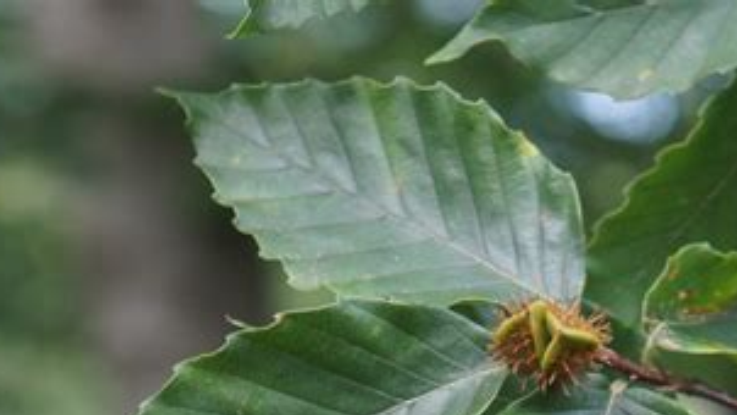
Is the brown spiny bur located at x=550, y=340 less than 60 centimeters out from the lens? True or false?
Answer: true
